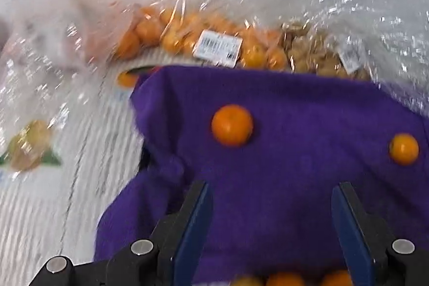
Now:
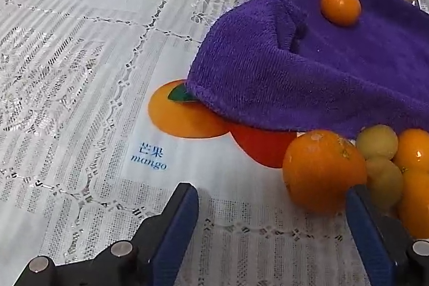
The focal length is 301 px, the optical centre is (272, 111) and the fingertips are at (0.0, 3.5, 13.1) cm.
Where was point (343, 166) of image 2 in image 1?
out of view
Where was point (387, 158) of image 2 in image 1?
out of view
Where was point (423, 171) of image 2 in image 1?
out of view
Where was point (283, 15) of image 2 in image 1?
[154, 191]
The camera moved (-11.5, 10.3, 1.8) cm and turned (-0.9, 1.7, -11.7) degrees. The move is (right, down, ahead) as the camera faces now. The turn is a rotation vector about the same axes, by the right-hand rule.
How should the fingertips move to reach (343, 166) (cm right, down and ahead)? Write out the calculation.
Same point in image 1: out of view, so can't triangulate
Depth by eye: about 12.8 cm
Right of the camera = (x - centre x) * depth / focal length = (343 - 272) * 12.8 / 301 = 3.0 cm
Down from the camera = (y - centre y) * depth / focal length = (166 - 111) * 12.8 / 301 = 2.3 cm
From the fingertips = (right, down, depth) - fingertips = (3.0, 2.3, 12.8) - (0.0, 3.5, 13.1) = (3.0, -1.2, -0.3) cm
Would the fingertips close on that exact spot? maybe
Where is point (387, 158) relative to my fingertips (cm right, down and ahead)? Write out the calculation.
Same point in image 1: out of view, so can't triangulate
Depth by eye: about 16.7 cm
Right of the camera: about 6.8 cm
Down from the camera: about 2.7 cm
From the fingertips = (right, down, depth) - fingertips = (6.8, 2.7, 16.7) - (0.0, 3.5, 13.1) = (6.8, -0.8, 3.6) cm
Would the fingertips close on that exact spot? no
